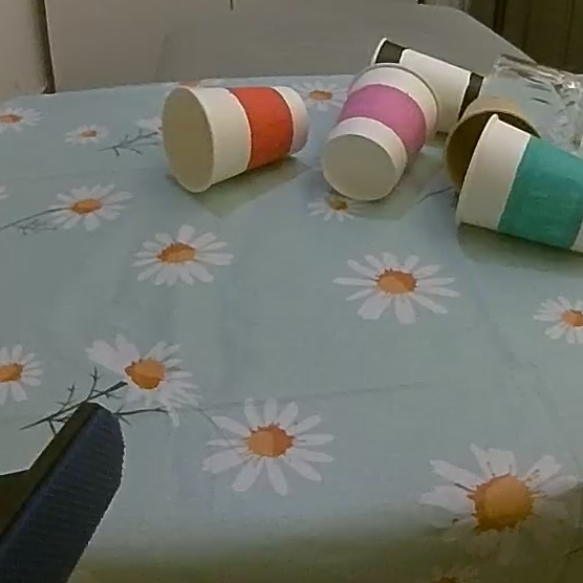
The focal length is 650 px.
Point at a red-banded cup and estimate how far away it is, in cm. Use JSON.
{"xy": [234, 135], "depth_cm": 42.4}
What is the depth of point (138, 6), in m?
1.522
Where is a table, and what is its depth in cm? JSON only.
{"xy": [382, 366], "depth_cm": 31.4}
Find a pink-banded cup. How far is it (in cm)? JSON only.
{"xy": [379, 142], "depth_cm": 41.8}
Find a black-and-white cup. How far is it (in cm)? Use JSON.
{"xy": [435, 73], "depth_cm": 51.6}
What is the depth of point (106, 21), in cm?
151.9
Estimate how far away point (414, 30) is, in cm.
98.3
